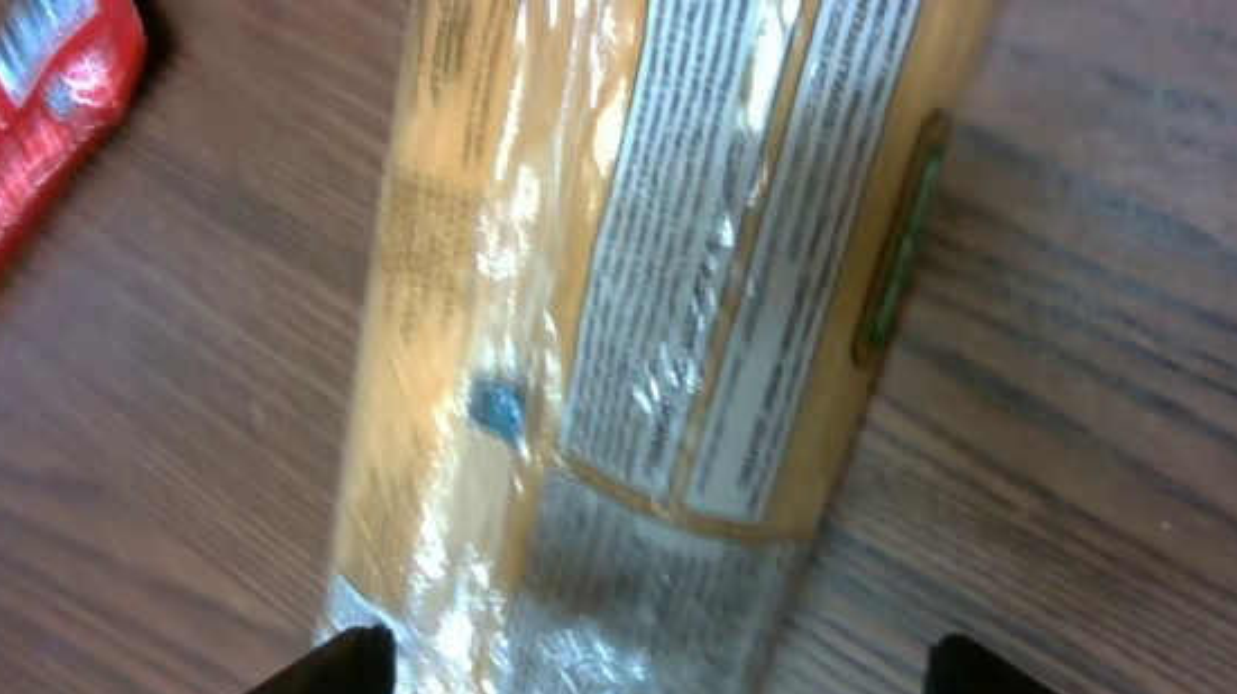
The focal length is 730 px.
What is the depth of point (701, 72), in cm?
8.6
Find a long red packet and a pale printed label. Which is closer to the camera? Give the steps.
Long red packet: at (48, 99), depth ≈ 15.8 cm
Pale printed label: at (836, 160), depth ≈ 8.7 cm
Depths: 8.7 < 15.8
Closer: pale printed label
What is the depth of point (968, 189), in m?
0.109
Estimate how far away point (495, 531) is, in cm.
11.1
